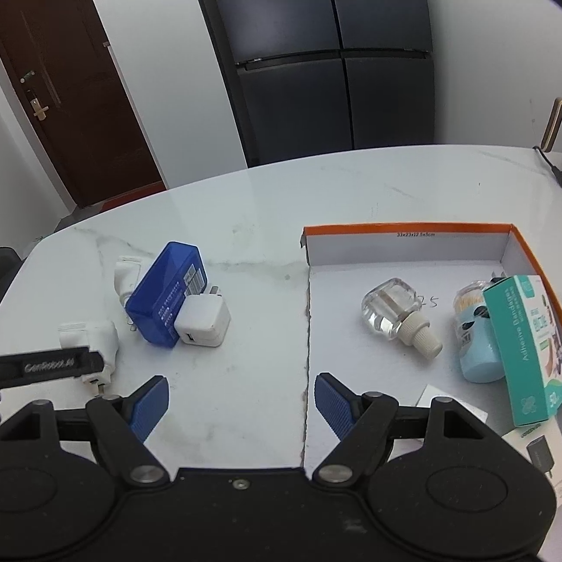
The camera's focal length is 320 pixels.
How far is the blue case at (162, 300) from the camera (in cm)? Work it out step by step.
Physical span ≈ 9.7 cm
Edges: (144, 337), (192, 245)
Span in pixels = √((192 - 144)² + (337 - 245)²) = 104 px
Distance = focal length · physical span / span in pixels = 320 · 9.7 / 104 = 29.8 cm
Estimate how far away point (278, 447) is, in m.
0.218
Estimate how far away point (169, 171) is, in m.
1.212
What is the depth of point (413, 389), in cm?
21.6
